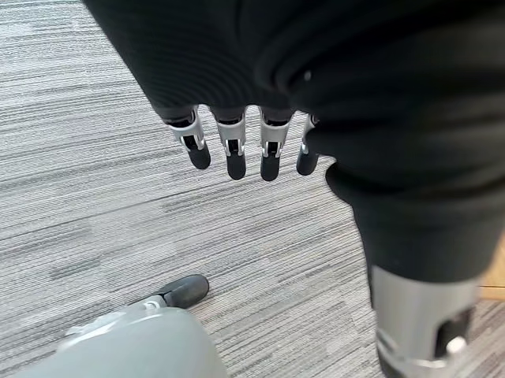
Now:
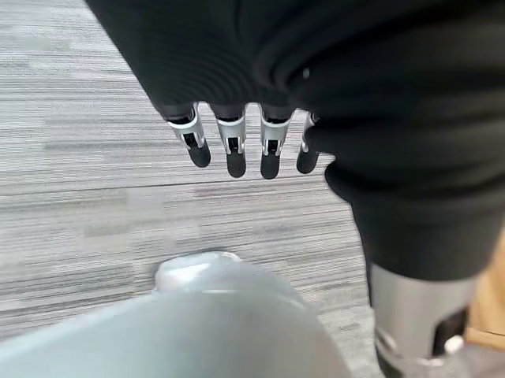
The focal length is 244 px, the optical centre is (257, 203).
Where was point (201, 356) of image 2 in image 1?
out of view
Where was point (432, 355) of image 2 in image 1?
on the gripper
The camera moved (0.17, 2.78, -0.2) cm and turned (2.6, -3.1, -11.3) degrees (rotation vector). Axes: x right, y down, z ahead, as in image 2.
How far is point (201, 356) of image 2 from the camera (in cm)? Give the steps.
In image 1: out of view, so can't triangulate
Depth by eye ≈ 19.9 cm
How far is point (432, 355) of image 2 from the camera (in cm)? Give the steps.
In image 1: it moves with the camera, so can't triangulate
Depth by eye ≈ 6.8 cm
